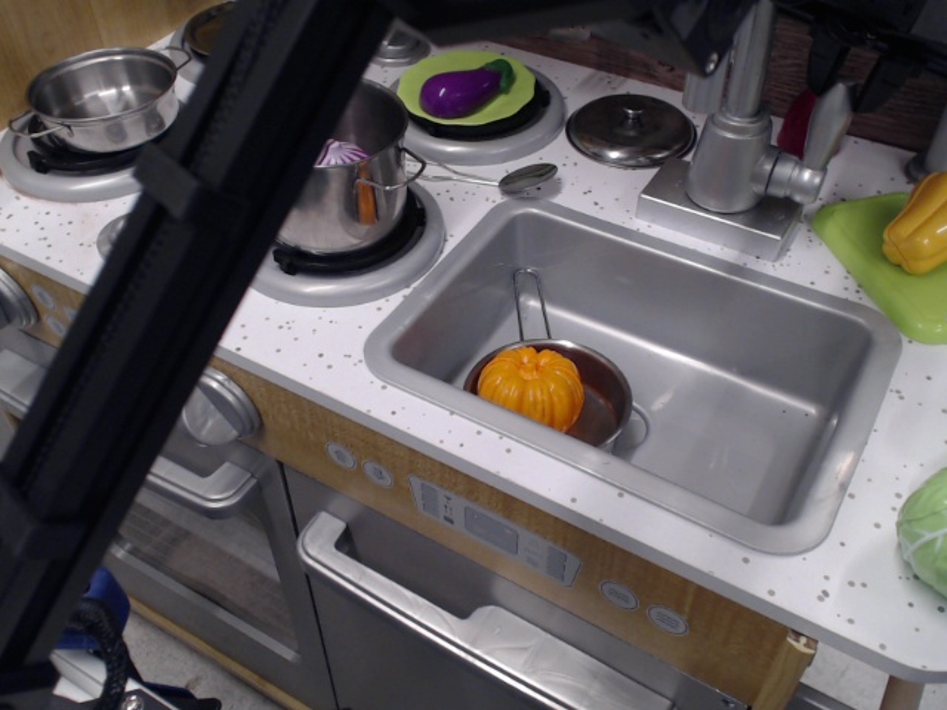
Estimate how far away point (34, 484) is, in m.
0.179
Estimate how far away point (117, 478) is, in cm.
18.5
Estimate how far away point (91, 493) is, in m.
0.182
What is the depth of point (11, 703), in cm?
19.0
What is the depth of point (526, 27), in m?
0.170
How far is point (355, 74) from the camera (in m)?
0.177
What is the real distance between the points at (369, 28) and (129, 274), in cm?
6.7
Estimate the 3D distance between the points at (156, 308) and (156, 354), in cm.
1.1
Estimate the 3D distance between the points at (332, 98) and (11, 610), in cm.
12.2
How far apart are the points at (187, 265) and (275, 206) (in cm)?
2.1
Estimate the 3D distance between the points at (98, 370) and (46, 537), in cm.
3.6
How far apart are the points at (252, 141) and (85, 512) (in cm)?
8.3
